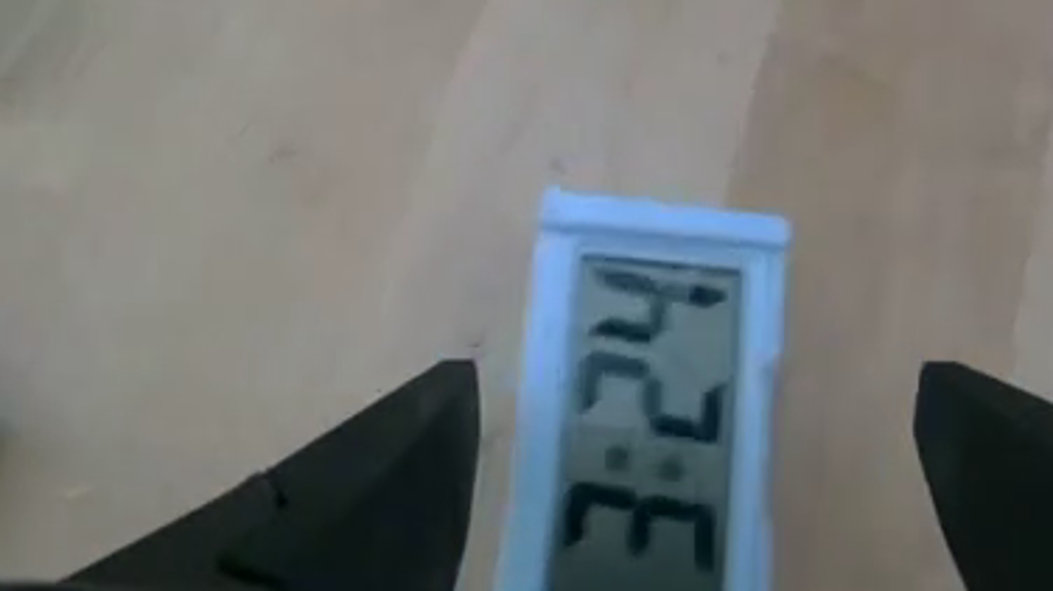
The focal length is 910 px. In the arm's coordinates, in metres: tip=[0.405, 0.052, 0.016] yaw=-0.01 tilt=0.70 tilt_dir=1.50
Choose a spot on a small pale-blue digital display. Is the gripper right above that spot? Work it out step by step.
Small pale-blue digital display: at (656, 455)
Where the gripper would land: (693, 396)
Offset right in the picture: about -0.005 m
Offset up in the picture: about -0.007 m
Picture right, in the arm's axes = (cos(yaw), sin(yaw)) = (cos(-0.01), sin(-0.01)) = (1.000, -0.010)
Picture up, in the arm's axes = (-sin(yaw), cos(yaw)) = (0.010, 1.000)
Move = offset right * picture right + offset up * picture up = -0.005 * (1.000, -0.010) + (-0.007) * (0.010, 1.000) = (-0.005, -0.007) m
New position = tip + move = (0.405, 0.052) + (-0.005, -0.007) = (0.400, 0.045) m
Distance to move = sqrt((-0.005)^2 + (-0.007)^2) = 0.009 m
Lined up (within 0.02 m)? 0.009 < 0.02, so yes
